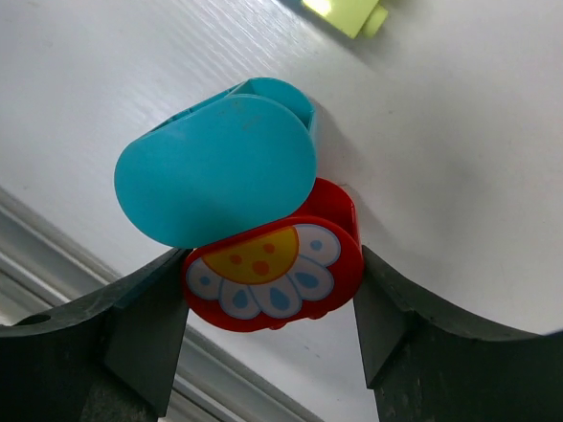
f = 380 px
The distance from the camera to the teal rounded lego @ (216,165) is 0.103 m.
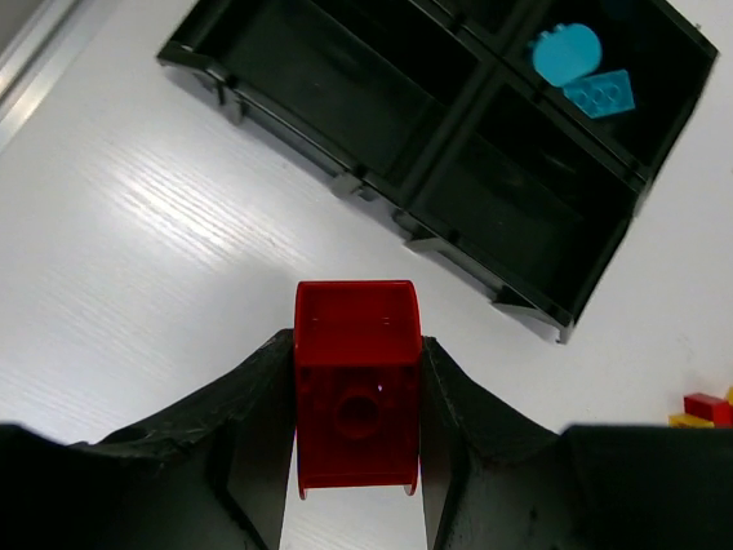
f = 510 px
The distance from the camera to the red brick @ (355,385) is 0.132 m.
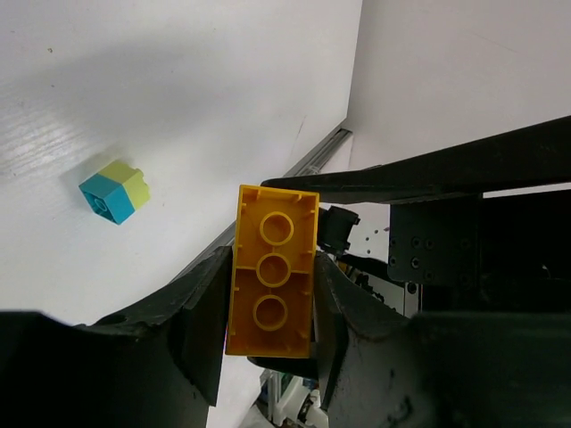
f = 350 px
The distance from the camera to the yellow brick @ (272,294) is 0.132 m.
